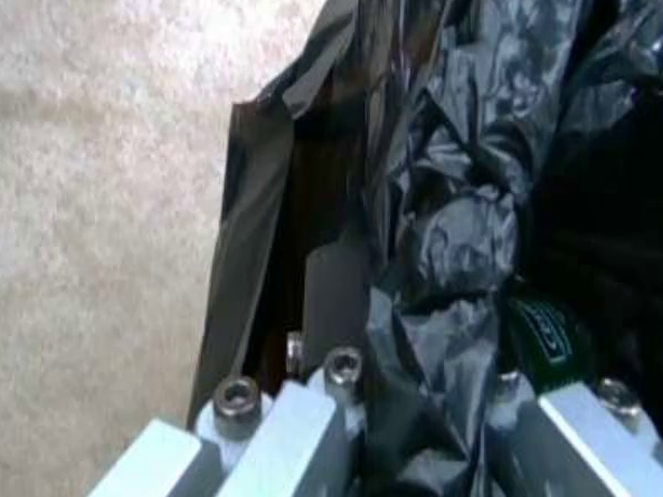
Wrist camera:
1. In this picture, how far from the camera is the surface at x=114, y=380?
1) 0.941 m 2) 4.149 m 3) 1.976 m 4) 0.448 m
4
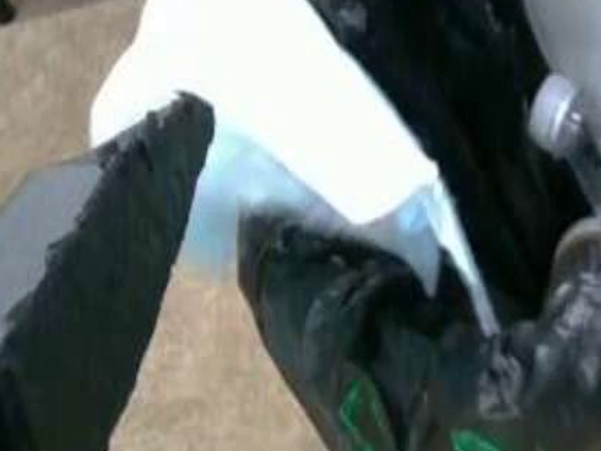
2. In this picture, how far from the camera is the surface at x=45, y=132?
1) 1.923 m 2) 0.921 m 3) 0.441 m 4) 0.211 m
2
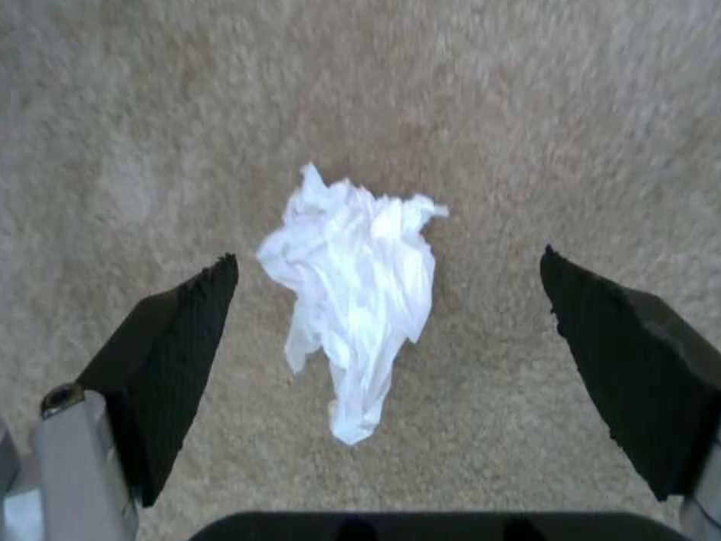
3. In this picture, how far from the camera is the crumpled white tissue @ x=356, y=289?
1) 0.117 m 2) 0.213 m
1
